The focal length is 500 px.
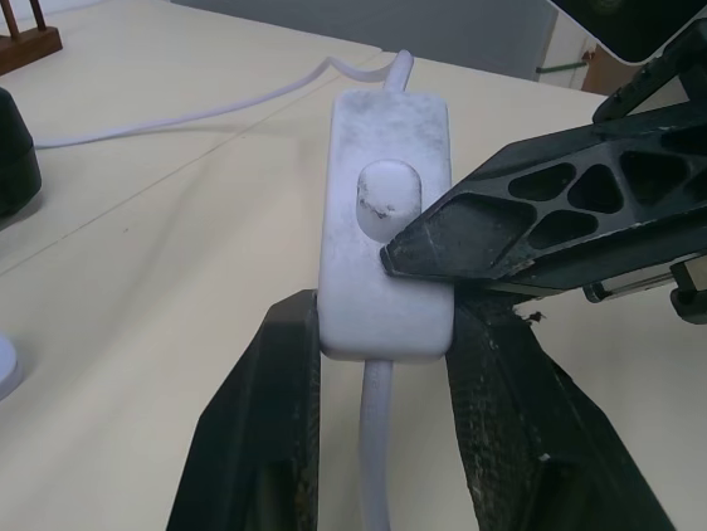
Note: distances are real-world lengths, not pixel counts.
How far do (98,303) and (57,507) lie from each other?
0.311ft

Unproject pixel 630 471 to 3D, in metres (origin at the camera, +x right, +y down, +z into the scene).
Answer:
(0.036, 0.026, 0.064)

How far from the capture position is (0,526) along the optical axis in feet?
0.487

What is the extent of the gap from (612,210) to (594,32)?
0.067 m

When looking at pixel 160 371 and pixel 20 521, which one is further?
pixel 160 371

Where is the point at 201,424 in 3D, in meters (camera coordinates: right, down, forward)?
(-0.021, 0.022, 0.067)

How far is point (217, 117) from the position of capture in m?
0.380

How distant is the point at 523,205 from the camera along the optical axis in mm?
82

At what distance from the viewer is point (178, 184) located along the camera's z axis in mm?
305

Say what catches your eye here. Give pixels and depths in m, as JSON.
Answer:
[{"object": "small white switch", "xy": [388, 194], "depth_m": 0.094}]

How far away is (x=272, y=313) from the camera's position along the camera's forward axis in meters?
0.085

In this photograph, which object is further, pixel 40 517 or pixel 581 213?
pixel 40 517

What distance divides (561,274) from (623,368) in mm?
158

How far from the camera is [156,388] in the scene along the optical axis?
0.629 feet

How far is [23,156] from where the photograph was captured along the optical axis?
258 mm

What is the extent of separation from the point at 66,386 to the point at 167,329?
0.147 ft

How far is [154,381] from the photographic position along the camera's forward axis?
0.194 metres

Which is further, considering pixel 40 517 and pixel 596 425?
pixel 40 517
